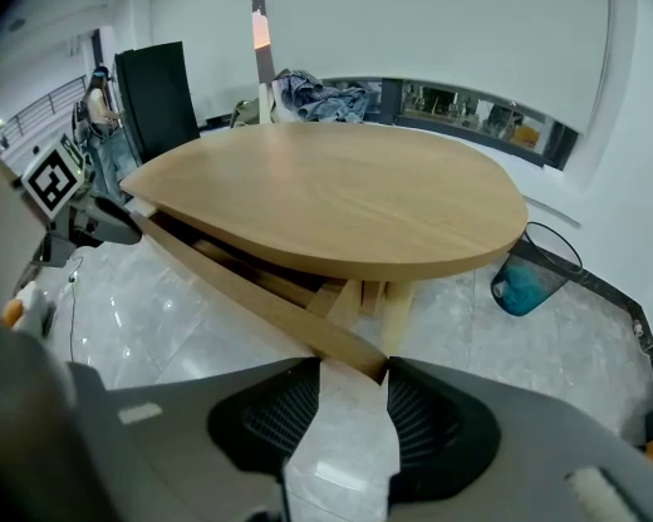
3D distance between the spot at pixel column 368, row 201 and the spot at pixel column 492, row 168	23.9 cm
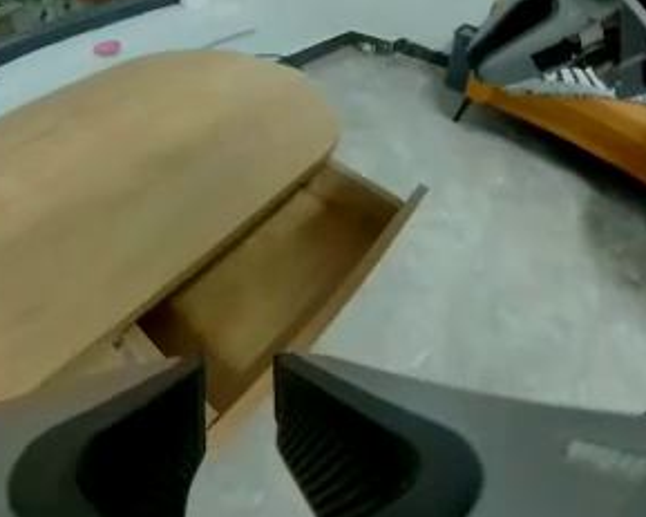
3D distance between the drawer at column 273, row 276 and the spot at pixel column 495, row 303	66.1 cm
